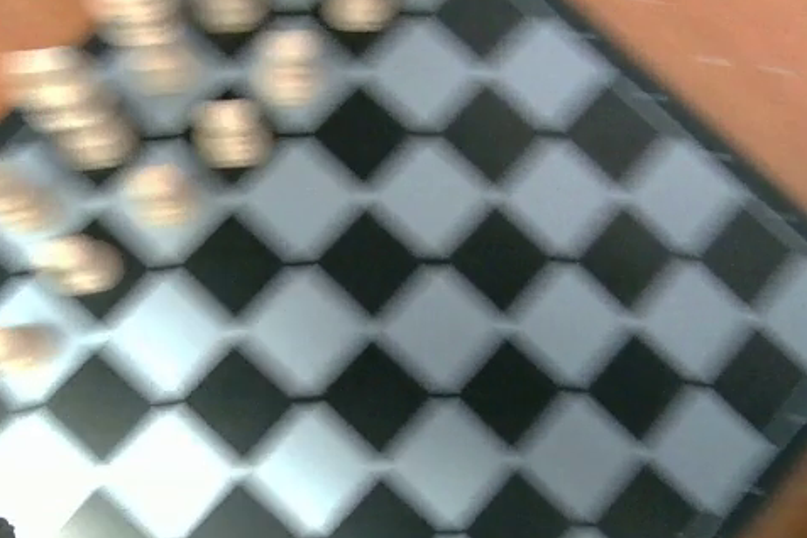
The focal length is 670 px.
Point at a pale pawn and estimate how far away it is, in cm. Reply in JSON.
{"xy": [229, 134], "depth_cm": 20.3}
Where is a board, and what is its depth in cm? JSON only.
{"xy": [361, 471], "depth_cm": 21.7}
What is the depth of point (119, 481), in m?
0.212
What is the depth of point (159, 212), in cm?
20.8
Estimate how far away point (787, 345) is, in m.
0.232
